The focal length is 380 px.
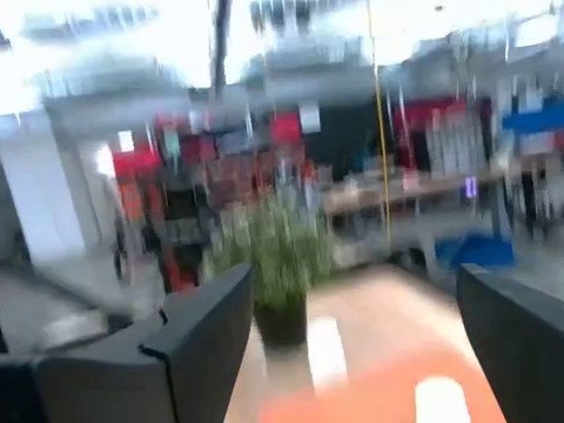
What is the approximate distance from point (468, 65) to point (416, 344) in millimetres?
4143

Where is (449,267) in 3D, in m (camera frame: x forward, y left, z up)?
(2.793, -1.279, -0.426)

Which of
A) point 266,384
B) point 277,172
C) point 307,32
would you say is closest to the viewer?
point 266,384

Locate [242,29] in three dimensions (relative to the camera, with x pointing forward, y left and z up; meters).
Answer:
(3.866, 0.389, 1.832)

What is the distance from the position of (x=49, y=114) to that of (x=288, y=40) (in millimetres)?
2719

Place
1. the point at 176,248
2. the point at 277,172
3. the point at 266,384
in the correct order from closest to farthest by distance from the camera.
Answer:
the point at 266,384, the point at 176,248, the point at 277,172

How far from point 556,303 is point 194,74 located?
4516mm

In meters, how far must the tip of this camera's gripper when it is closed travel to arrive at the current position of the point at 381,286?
0.66

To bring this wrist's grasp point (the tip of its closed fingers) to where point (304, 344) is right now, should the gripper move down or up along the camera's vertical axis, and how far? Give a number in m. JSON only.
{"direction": "down", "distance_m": 0.180}

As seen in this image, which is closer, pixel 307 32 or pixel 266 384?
pixel 266 384

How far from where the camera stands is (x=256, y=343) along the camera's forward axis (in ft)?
1.97

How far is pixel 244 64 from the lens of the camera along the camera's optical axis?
396.7cm

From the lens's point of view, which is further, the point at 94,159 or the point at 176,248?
the point at 94,159

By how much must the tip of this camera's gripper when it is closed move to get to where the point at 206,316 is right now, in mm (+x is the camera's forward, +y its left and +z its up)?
(-33, 34, -1)

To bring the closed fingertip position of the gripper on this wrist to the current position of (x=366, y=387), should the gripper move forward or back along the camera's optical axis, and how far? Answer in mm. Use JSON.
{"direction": "forward", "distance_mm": 248}

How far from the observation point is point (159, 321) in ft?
0.24

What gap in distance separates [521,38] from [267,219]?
4.43m

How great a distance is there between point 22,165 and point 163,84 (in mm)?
1942

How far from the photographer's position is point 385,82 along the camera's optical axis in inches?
152.82

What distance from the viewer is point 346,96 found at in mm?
3969

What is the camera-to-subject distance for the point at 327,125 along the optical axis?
13.220ft

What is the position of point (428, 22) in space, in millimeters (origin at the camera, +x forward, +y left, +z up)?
(3721, -1485, 1915)

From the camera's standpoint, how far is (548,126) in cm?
283.1

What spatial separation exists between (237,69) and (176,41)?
735mm

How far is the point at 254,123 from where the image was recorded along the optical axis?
408.0 cm

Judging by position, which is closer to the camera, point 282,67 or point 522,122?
point 522,122

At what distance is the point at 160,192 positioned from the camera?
62.7 centimetres
